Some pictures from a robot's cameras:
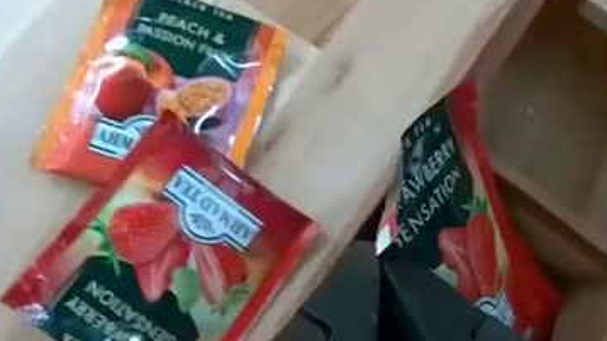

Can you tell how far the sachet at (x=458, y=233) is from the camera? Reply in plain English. About 12.9 centimetres from the camera.
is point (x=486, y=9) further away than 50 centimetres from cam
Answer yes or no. no
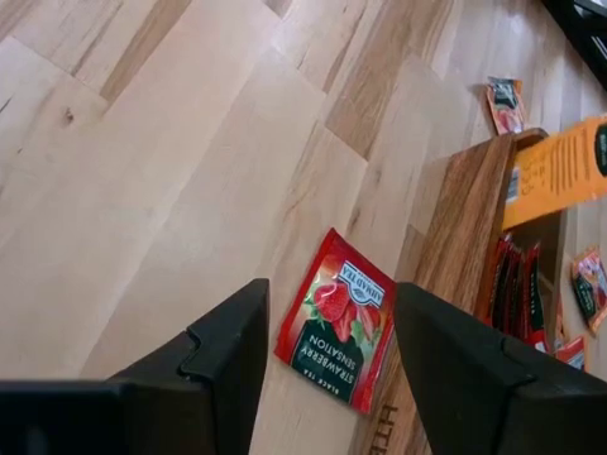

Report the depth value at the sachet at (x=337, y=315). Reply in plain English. About 21.5 centimetres.
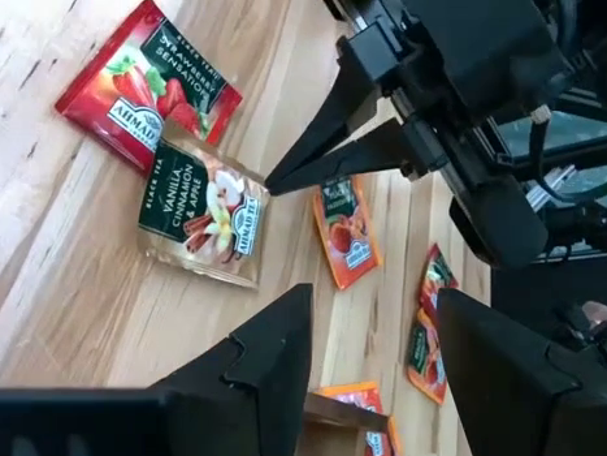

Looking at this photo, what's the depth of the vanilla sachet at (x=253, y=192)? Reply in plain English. Maybe 24.2 centimetres.
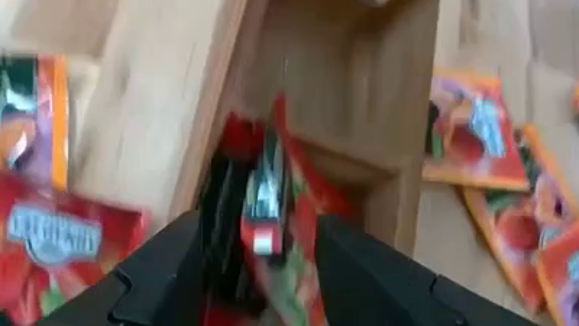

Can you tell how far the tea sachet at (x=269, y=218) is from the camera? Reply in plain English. About 13.8 centimetres.
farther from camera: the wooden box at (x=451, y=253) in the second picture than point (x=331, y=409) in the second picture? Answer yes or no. yes
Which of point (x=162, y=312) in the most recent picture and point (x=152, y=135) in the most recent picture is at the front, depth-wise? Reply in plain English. Point (x=162, y=312) in the most recent picture is closest.
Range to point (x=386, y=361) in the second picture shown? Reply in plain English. 23.0 centimetres.
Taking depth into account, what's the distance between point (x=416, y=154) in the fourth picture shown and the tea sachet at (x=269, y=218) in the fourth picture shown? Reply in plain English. I get 6.7 centimetres.
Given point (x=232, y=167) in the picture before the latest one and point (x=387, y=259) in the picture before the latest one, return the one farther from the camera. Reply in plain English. The more distant is point (x=387, y=259) in the picture before the latest one.
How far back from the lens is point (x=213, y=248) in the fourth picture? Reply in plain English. 13.6 centimetres or so.
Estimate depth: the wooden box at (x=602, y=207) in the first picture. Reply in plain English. It's about 18.0 centimetres away.
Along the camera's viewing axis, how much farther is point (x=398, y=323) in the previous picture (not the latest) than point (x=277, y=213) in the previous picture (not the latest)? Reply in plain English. Roughly 8.6 centimetres.
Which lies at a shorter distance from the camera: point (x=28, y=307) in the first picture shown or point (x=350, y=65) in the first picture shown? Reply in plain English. Point (x=28, y=307) in the first picture shown, by the look of it.
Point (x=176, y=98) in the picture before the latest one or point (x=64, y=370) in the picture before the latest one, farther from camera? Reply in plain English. Point (x=176, y=98) in the picture before the latest one is more distant.
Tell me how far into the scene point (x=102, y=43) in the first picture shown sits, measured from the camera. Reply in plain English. Close to 19.6 centimetres.
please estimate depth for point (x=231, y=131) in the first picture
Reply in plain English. It's 19.2 centimetres away.
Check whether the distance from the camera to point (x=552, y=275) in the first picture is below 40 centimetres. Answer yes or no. yes
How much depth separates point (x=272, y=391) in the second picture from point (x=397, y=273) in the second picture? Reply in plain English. 6.3 centimetres.
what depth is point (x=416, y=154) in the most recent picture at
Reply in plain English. 17.7 centimetres or so.
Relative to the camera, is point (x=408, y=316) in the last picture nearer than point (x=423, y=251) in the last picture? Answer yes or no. yes
